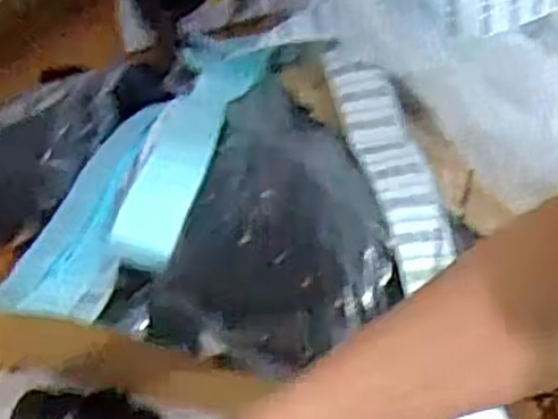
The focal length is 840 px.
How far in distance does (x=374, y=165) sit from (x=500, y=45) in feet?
0.656

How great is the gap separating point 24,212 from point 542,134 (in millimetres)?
441

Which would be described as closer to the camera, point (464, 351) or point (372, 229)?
point (464, 351)

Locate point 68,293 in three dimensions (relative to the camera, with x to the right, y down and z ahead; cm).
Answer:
(-17.0, 6.8, 67.2)

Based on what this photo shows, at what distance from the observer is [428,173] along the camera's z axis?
0.683 m

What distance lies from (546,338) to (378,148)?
0.344m

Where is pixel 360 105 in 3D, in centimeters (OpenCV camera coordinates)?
(6.9, -8.8, 71.7)

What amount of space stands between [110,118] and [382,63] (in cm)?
24.0

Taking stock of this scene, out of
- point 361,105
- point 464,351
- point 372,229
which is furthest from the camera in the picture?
point 361,105

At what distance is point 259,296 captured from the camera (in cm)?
64.3

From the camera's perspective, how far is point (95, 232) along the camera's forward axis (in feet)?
2.234

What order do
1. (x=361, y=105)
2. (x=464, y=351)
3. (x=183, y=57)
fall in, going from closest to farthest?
(x=464, y=351)
(x=361, y=105)
(x=183, y=57)

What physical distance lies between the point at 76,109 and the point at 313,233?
24.4 cm

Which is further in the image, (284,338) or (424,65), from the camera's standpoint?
(424,65)

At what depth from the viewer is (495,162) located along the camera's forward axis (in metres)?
0.677

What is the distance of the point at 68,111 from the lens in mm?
725

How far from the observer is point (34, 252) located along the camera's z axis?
0.685 metres

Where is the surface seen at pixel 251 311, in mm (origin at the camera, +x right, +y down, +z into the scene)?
(-21, 79, 643)

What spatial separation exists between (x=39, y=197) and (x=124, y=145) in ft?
0.276

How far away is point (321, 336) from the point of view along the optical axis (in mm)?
627

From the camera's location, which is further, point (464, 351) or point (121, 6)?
point (121, 6)

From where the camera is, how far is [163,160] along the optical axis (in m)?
0.709

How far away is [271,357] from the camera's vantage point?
2.094 ft
